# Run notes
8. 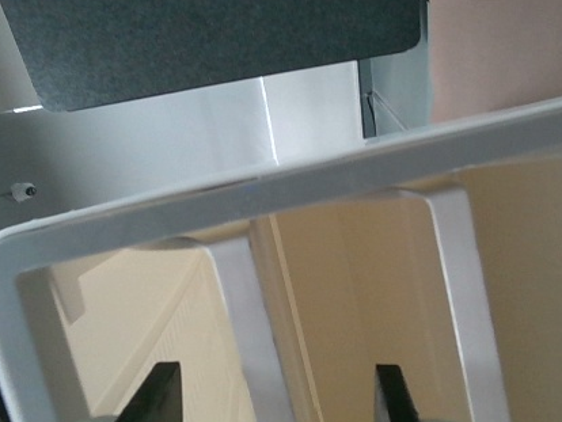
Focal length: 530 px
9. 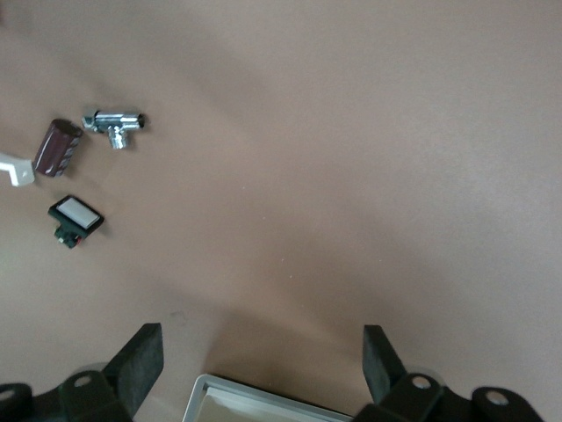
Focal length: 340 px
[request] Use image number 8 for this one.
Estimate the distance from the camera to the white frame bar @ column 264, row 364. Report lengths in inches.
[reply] About 6.3 inches
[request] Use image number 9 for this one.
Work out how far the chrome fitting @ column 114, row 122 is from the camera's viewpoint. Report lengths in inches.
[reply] About 13.6 inches
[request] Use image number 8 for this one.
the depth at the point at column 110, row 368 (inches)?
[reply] About 7.5 inches
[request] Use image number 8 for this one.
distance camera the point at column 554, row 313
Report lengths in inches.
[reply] About 7.6 inches
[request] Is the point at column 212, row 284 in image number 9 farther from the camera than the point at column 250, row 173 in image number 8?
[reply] Yep
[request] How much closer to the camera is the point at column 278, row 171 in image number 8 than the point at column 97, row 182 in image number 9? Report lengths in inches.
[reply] 9.7 inches
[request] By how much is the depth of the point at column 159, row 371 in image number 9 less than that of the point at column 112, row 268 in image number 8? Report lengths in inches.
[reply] 2.1 inches
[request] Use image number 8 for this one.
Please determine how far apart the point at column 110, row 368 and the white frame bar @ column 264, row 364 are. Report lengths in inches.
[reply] About 2.5 inches
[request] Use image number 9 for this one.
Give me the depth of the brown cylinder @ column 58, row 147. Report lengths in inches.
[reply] About 14.2 inches
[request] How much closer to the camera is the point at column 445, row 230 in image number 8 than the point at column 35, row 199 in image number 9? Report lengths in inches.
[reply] 10.0 inches
